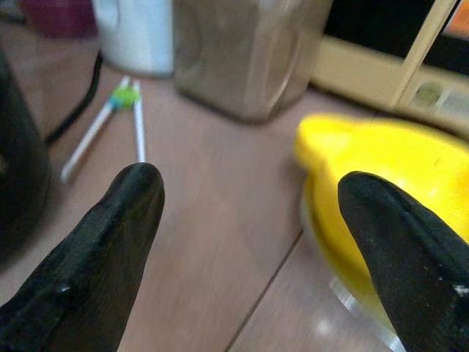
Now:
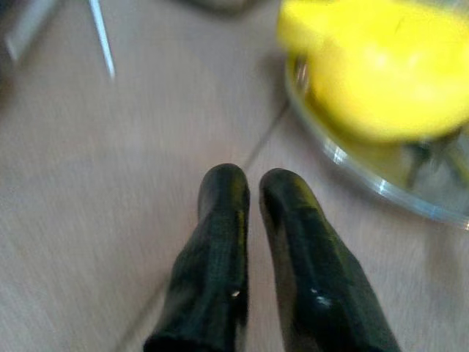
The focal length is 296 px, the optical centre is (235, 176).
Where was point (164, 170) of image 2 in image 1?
[181, 291]
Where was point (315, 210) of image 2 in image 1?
on the gripper
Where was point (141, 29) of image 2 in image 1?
[175, 138]
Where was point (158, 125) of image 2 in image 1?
[180, 239]
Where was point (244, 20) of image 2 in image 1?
[269, 127]
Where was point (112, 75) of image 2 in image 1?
hidden
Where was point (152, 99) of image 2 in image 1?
[177, 211]
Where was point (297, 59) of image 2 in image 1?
[316, 181]
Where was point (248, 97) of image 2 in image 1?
[268, 210]
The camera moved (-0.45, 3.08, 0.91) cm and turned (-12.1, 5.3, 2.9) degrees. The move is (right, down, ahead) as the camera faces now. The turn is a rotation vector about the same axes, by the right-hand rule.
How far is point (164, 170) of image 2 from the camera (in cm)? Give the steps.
Same point in image 1: (181, 291)
Lens distortion: small
Without the rotation = (181, 291) rotated by (12.1, -5.3, -2.9) degrees = (160, 228)
Parallax in y = 228 - 170 = 58 px
Pixels from centre = 228 - 176 = 52 px
Depth = (focal length × move down - pixels from centre × move ahead) / parallax = (296 × 3.08 - 52 × 0.91) / 58 = (911.68 - 47.32) / 58 = 864.36 / 58 = 14.9 cm
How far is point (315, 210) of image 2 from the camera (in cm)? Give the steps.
Same point in image 1: it moves with the camera, so can't triangulate
Estimated depth ≈ 7.4 cm
